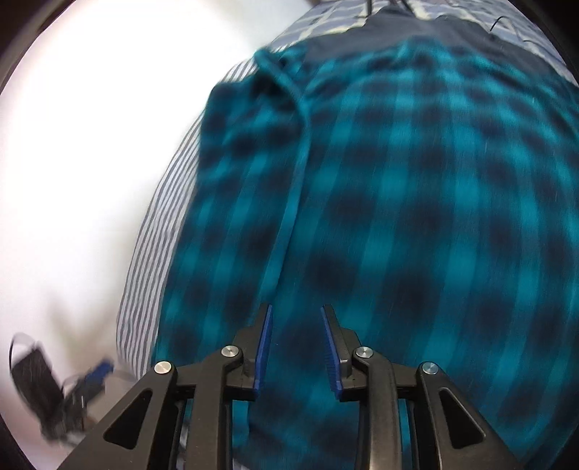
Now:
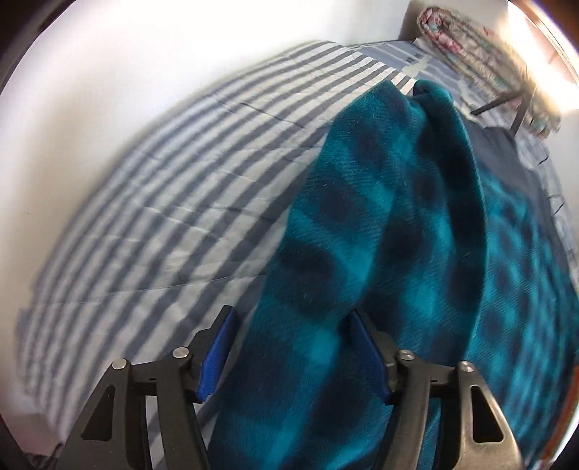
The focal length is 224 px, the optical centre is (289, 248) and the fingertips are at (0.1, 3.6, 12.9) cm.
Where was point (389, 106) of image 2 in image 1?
[225, 101]
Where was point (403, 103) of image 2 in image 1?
[235, 90]
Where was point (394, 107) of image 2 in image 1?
[230, 98]
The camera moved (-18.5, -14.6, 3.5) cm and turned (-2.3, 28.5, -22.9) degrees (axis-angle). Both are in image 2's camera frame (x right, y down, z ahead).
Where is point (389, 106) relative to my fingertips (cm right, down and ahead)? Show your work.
In image 1: (225, 101)
Lens distortion: too large to triangulate
Depth by eye ≈ 14.1 cm
Right of the camera ≈ 8.1 cm
Down from the camera ≈ -11.6 cm
Offset = (right, down, depth) − fingertips = (8.1, -11.6, 14.1) − (0.1, 3.6, 12.9) = (8.0, -15.2, 1.2) cm
Between the fingers? no
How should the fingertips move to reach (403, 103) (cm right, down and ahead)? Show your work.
In image 1: (235, 90)
Lens distortion: too large to triangulate
Depth by eye ≈ 14.9 cm
Right of the camera ≈ 10.2 cm
Down from the camera ≈ -13.0 cm
Offset = (right, down, depth) − fingertips = (10.2, -13.0, 14.9) − (0.1, 3.6, 12.9) = (10.1, -16.6, 2.0) cm
Between the fingers? no
